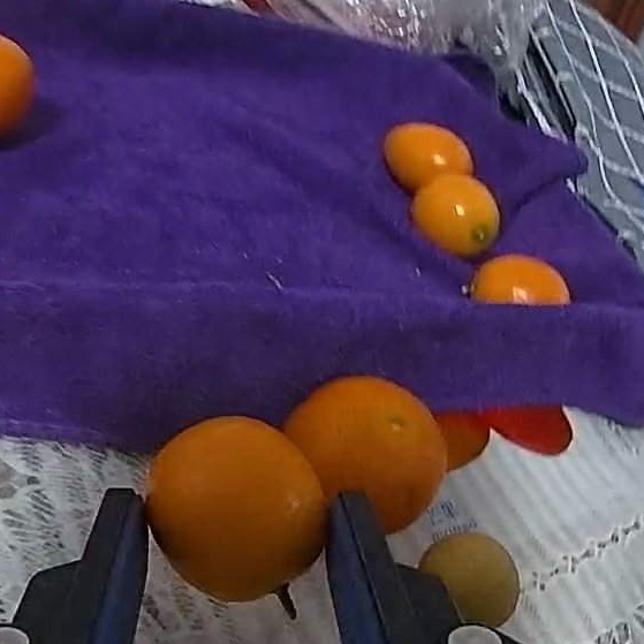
If the purple terry towel at <191, 234> were pushed to the left in the image, would it end up nearer the photo's centre?
Answer: no
To blur out the part of the purple terry towel at <191, 234> for privacy, which half of the image can stay sharp, left or right?
Answer: right
